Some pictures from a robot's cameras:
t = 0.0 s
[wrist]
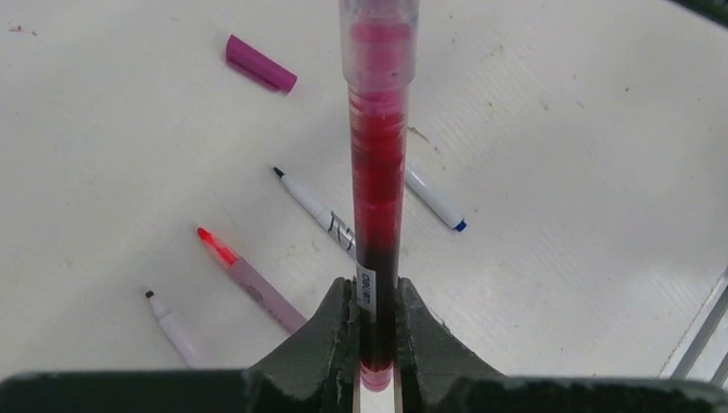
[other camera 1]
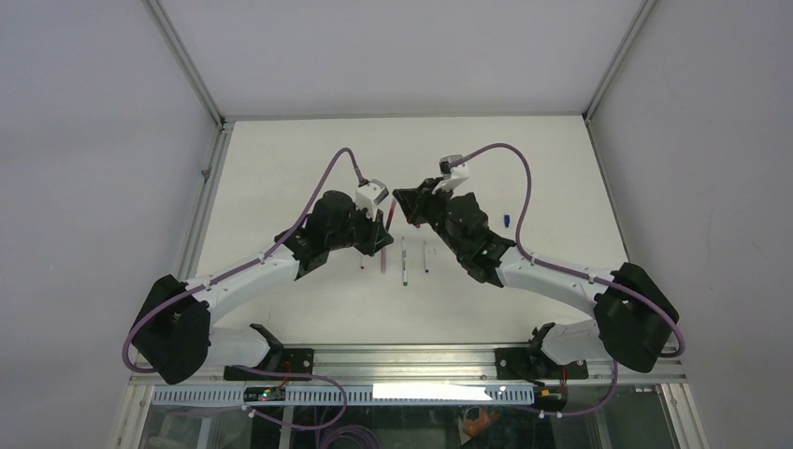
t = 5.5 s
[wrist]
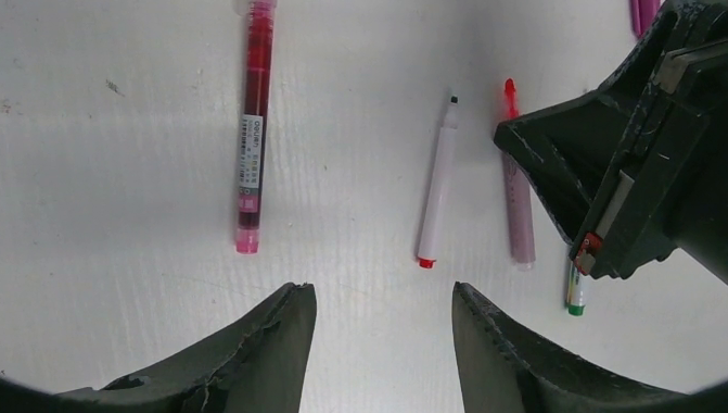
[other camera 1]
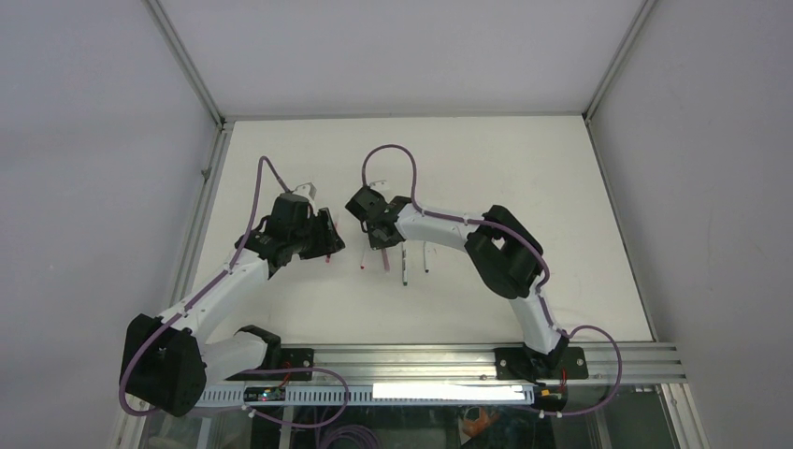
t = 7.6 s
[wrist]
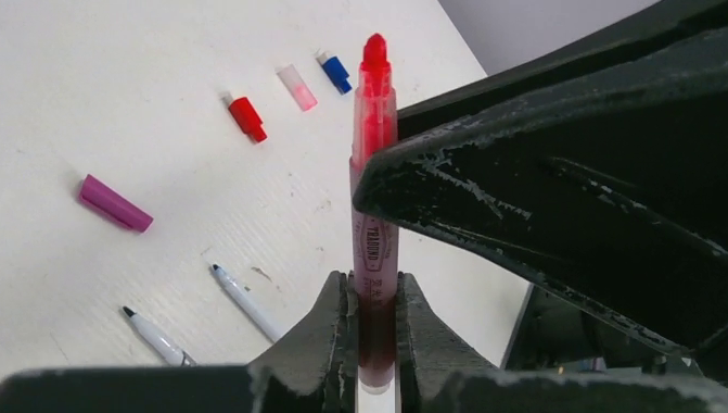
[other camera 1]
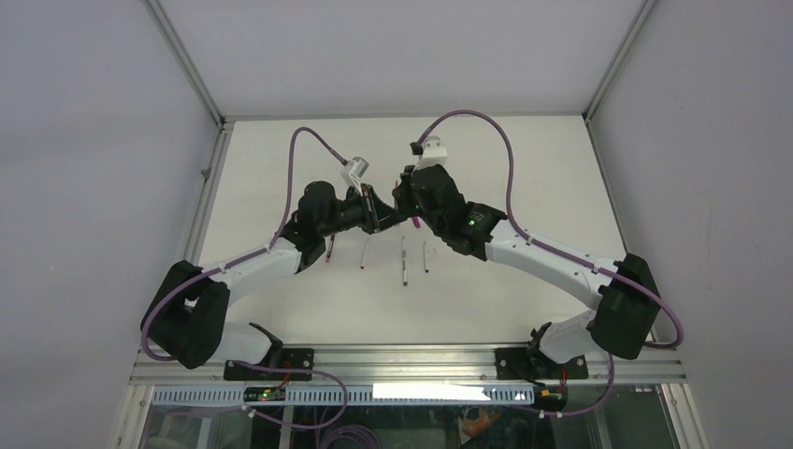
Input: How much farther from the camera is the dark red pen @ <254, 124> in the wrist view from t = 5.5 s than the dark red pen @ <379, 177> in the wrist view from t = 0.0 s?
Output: 4.3 inches
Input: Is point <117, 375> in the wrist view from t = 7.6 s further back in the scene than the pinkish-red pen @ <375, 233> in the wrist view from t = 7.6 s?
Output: no
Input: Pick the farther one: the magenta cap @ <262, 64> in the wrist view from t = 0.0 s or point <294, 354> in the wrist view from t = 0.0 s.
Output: the magenta cap @ <262, 64> in the wrist view from t = 0.0 s
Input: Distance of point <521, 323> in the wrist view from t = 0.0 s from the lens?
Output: 11.3 inches
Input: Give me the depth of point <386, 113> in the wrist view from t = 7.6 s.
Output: 3.7 inches
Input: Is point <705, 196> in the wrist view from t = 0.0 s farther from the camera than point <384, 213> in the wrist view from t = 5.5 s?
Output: yes
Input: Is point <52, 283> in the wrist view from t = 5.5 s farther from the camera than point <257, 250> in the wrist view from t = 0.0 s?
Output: no
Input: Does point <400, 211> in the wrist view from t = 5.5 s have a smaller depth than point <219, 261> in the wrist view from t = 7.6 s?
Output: yes
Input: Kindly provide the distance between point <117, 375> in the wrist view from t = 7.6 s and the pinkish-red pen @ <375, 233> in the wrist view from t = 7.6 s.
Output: 2.9 inches
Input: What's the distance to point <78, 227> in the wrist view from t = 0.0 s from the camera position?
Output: 9.3 inches
